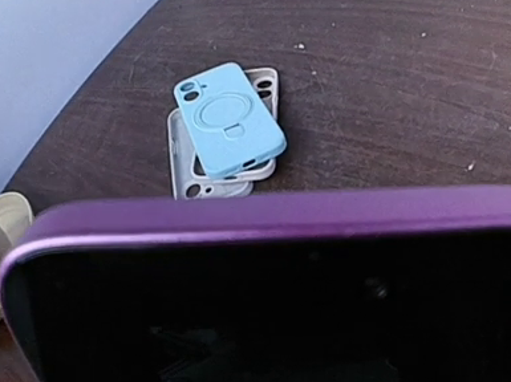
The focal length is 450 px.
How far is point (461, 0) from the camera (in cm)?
44.7
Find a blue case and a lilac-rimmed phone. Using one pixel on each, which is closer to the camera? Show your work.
Blue case: at (235, 135), depth ≈ 38.7 cm
Lilac-rimmed phone: at (191, 332), depth ≈ 4.8 cm
Comparison: 4.8 < 38.7
Closer to the camera: lilac-rimmed phone
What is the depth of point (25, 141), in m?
0.636
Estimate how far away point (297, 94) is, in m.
0.445
